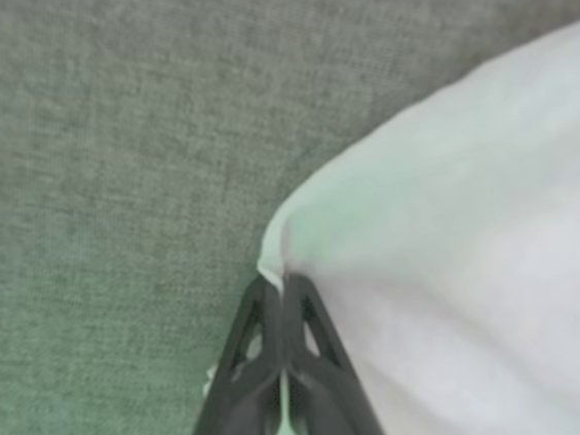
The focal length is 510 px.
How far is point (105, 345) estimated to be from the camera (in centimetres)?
11.2

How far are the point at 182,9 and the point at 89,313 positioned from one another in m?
0.066

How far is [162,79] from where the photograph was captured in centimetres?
10.0

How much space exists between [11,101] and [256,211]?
53 millimetres

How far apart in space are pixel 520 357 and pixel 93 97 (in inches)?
4.48

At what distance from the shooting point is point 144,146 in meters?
0.103

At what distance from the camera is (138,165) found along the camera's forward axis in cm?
10.3

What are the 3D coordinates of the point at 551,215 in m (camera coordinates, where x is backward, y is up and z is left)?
(-0.123, 0.000, -0.063)

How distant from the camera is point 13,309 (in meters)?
0.107

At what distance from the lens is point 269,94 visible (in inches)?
4.08

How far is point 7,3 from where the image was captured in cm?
9.3

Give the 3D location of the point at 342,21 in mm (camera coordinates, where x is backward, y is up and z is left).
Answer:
(-102, 40, -11)

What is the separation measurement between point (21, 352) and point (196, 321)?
0.127 ft

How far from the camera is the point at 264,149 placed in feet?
0.347

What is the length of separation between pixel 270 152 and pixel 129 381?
2.41 inches

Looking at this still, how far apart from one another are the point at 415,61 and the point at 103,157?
0.222 feet

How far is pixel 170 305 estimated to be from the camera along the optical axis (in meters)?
0.111

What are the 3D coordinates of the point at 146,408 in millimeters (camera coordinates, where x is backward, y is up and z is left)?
(-118, -45, 34)
